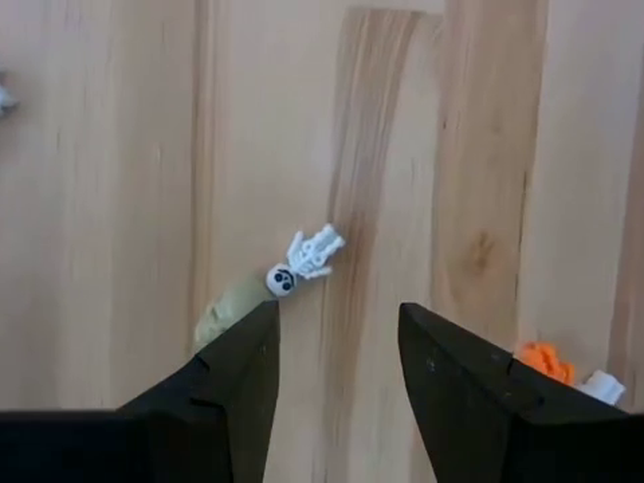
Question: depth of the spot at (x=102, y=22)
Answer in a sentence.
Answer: From where the picture was taken, the spot at (x=102, y=22) is about 166mm away.

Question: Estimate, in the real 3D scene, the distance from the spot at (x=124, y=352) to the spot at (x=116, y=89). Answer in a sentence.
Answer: The spot at (x=116, y=89) lies at a distance from the spot at (x=124, y=352) of about 108mm.

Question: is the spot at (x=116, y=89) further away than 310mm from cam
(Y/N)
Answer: N

